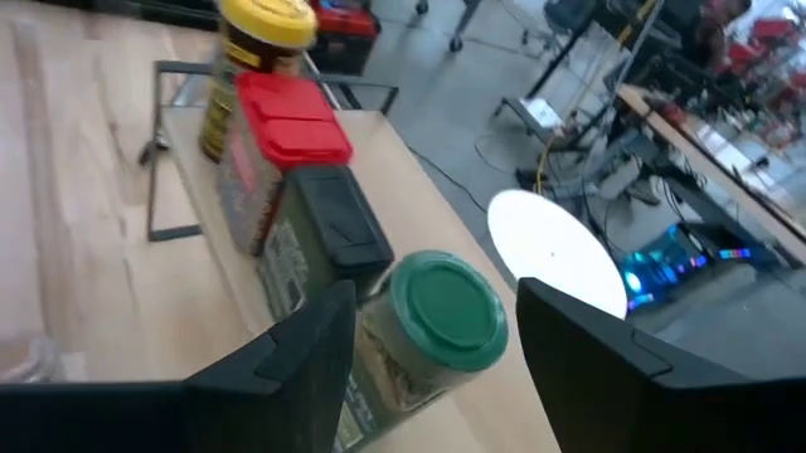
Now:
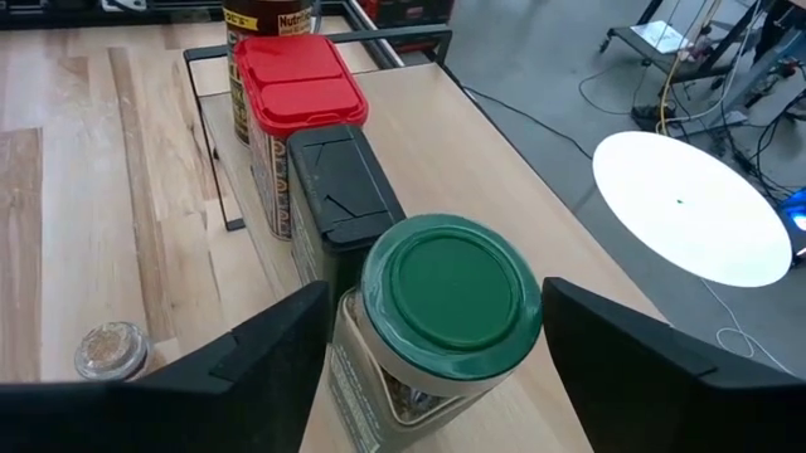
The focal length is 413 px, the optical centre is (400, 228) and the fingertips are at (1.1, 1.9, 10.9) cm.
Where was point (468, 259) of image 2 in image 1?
[458, 286]
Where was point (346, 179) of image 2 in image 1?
[344, 212]
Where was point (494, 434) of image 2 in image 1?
[430, 438]
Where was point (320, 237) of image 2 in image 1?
[325, 259]
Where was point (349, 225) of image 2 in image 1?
[349, 251]
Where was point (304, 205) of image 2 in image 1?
[305, 230]
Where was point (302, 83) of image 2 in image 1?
[299, 122]
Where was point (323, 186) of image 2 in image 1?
[326, 216]
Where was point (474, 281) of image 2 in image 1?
[464, 302]
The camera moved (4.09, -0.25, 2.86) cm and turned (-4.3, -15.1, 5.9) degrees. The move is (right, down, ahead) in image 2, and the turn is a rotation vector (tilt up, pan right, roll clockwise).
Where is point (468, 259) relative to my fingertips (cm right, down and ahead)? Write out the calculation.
Same point in image 1: (458, 286)
Lens distortion: small
Corrected for the turn = (458, 286) rotated by (4.3, 15.1, -5.9) degrees = (580, 245)
Disparity in x = 580 - 468 = 112 px
Pixels from centre = 580 - 400 = 180 px
Depth = (focal length · move right - pixels from centre · move ahead) / disparity = (413 · 4.09 - 180 · 2.86) / 112 = (1689.17 - 514.8) / 112 = 1174.37 / 112 = 10.5 cm
Right of the camera = (x - centre x) · depth / focal length = (468 - 400) · 10.5 / 413 = 1.7 cm
Down from the camera = (y - centre y) · depth / focal length = (259 - 228) · 10.5 / 413 = 0.8 cm
Offset = (right, down, depth) - fingertips = (1.7, 0.8, 10.5) - (1.1, 1.9, 10.9) = (0.6, -1.1, -0.4) cm
Would closing now pinch that exact spot? maybe
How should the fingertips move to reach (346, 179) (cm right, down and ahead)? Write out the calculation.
Same point in image 1: (344, 212)
Lens distortion: small
Corrected for the turn = (344, 212) rotated by (4.3, 15.1, -5.9) degrees = (450, 181)
Disparity in x = 450 - 346 = 104 px
Pixels from centre = 450 - 400 = 50 px
Depth = (focal length · move right - pixels from centre · move ahead) / disparity = (413 · 4.09 - 50 · 2.86) / 104 = (1689.17 - 143) / 104 = 1546.17 / 104 = 14.9 cm
Right of the camera = (x - centre x) · depth / focal length = (346 - 400) · 14.9 / 413 = -1.9 cm
Down from the camera = (y - centre y) · depth / focal length = (179 - 228) · 14.9 / 413 = -1.8 cm
Offset = (right, down, depth) - fingertips = (-1.9, -1.8, 14.9) - (1.1, 1.9, 10.9) = (-3.0, -3.7, 4.0) cm
Would closing now pinch that exact spot? no
